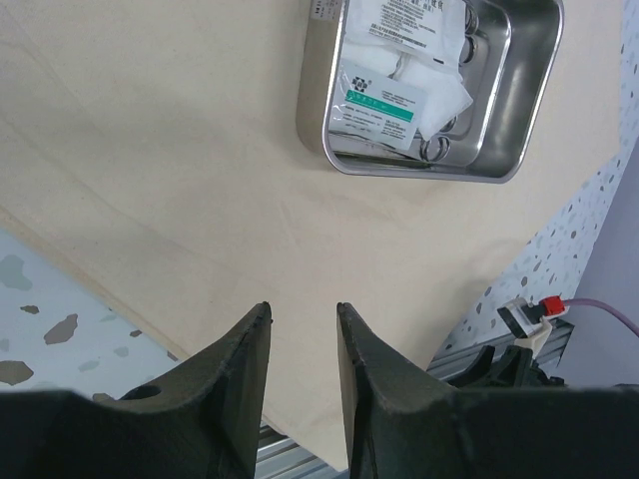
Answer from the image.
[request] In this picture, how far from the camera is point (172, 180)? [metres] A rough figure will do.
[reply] Around 0.24 m
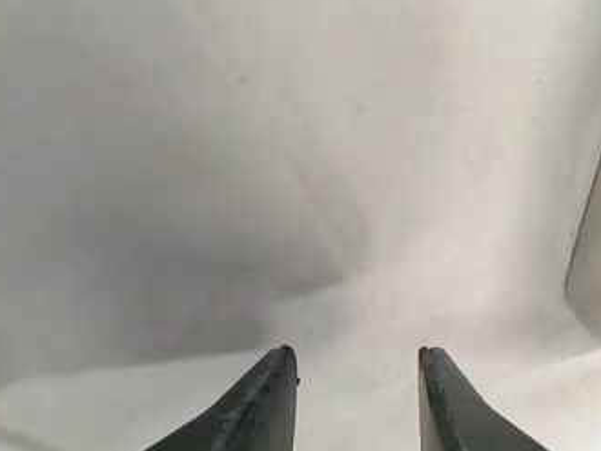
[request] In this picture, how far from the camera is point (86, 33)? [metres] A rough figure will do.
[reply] Around 0.11 m
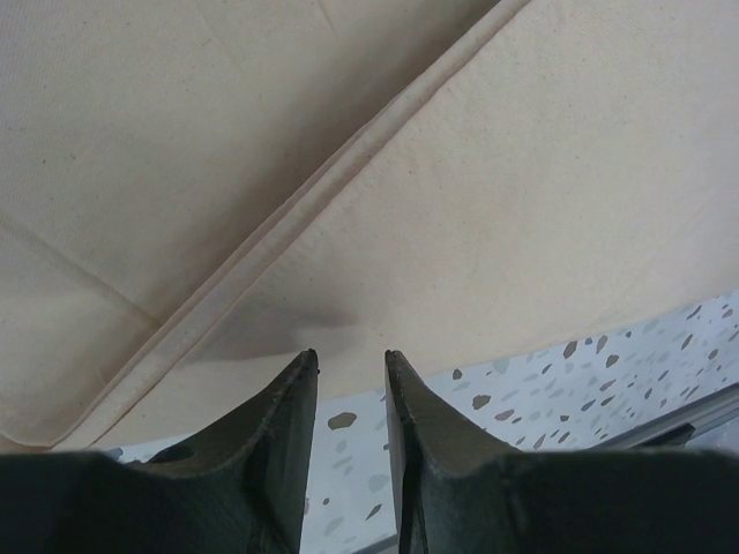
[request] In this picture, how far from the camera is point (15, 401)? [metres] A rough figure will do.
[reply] Around 0.17 m
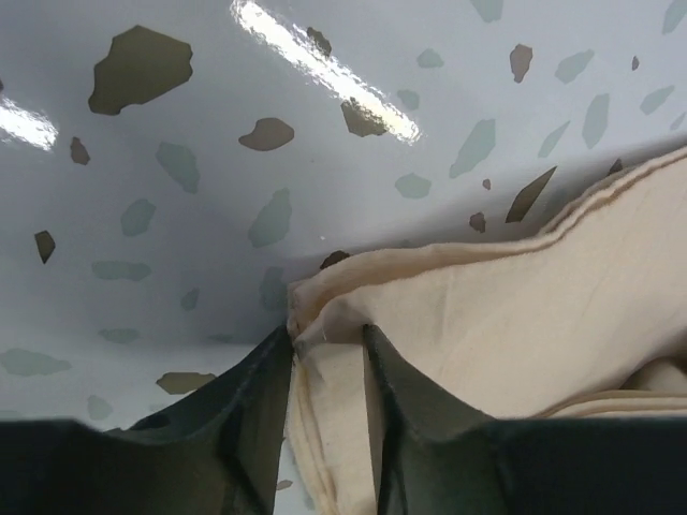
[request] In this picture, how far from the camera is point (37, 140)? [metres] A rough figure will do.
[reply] Around 0.09 m
